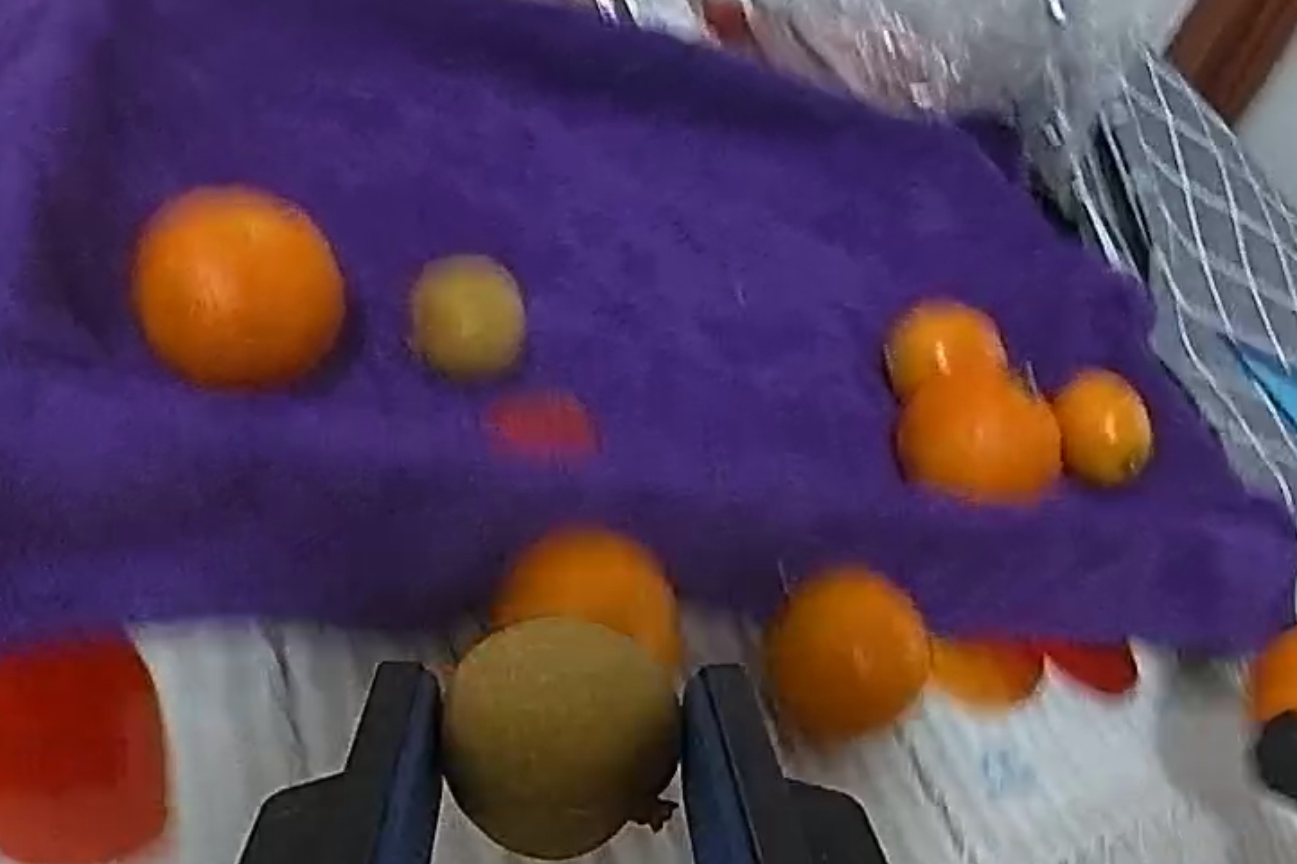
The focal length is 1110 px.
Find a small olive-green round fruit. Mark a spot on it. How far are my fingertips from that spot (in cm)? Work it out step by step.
Where the fingertips would meet: at (560, 696), depth ≈ 13.1 cm
Small olive-green round fruit: at (561, 712), depth ≈ 10.9 cm
Ahead = object depth - fingertip depth = 10.9 - 13.1 = -2.2 cm
Right of the fingertips ≈ 0.0 cm
Down from the fingertips ≈ -0.4 cm
Straight-line distance = sqrt(ahead^2 + right^2 + down^2) = sqrt((-2.2)^2 + 0.0^2 + (-0.4)^2) = 2.2 cm
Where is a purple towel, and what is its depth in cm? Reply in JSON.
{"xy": [712, 234], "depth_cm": 33.4}
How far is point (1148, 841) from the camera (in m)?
0.218
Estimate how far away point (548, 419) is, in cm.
21.2
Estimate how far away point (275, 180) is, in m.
0.266
